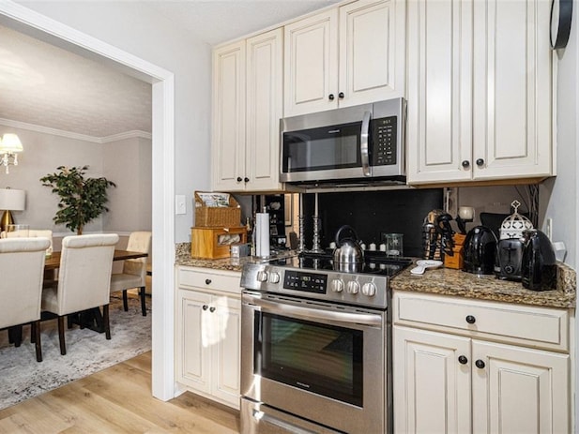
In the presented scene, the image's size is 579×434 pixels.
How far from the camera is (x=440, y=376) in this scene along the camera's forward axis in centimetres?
143

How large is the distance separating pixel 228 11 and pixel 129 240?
3.38m

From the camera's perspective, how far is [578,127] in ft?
3.88

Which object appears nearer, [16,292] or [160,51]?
[160,51]

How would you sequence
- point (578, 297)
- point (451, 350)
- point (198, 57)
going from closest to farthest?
1. point (578, 297)
2. point (451, 350)
3. point (198, 57)

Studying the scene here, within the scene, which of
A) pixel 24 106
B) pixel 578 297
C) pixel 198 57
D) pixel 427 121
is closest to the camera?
pixel 578 297

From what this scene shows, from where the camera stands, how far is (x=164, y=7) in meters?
2.09

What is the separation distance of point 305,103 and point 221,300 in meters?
1.31

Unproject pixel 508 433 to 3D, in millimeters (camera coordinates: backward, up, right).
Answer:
(-1303, -832, 839)

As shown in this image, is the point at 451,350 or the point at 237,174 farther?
the point at 237,174

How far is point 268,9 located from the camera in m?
2.09

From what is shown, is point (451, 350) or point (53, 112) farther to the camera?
point (53, 112)

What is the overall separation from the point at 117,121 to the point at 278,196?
3.45 metres

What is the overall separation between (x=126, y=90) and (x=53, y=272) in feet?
6.74

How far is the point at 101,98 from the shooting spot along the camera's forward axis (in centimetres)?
398

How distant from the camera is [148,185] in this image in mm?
5546

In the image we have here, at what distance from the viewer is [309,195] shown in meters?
2.55

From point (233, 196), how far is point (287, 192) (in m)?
0.50

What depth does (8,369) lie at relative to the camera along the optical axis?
268 centimetres

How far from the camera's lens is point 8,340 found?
10.7 ft

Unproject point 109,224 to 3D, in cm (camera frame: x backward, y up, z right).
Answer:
(-594, -13, -312)

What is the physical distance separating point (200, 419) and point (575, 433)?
5.88 feet

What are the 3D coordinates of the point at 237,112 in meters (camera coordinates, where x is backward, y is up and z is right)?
(-2.41, 0.74, -0.36)
